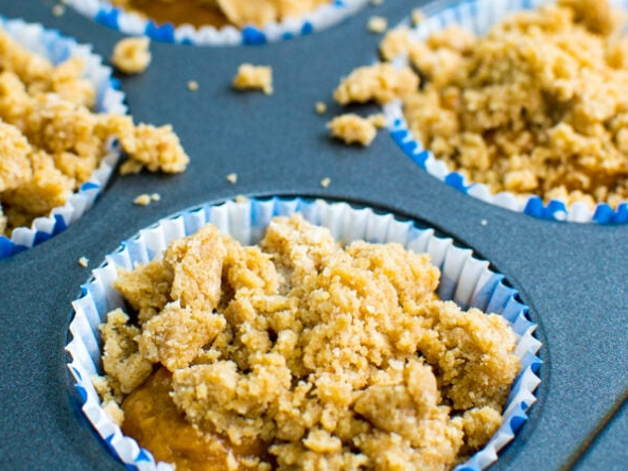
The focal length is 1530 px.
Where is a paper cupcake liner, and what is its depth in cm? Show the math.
Pixel: (344, 227)
Endpoints: (70, 358), (538, 358)
Size in the image = 538 - 70 = 468 px
Physical size ≈ 7.0 cm
Depth = focal length × physical size / size in the image = 1530 × 7.0 / 468 = 22.9 cm
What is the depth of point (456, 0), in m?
0.290
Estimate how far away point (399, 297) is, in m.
0.229
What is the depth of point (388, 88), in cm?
26.5
